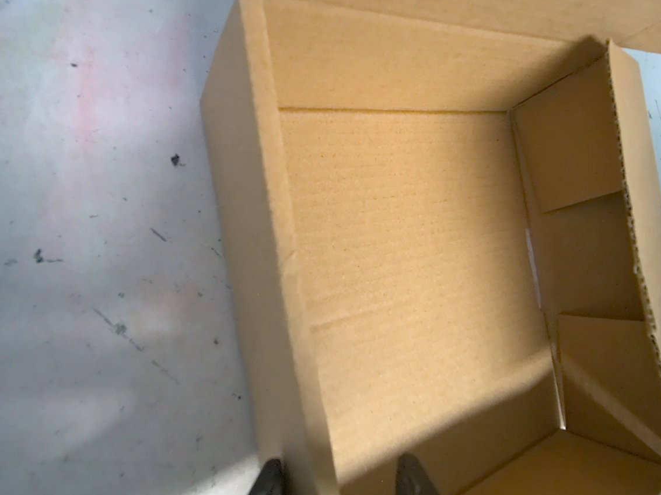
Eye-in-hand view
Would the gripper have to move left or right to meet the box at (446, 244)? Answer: right
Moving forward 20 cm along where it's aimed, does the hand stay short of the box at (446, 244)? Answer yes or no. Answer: no
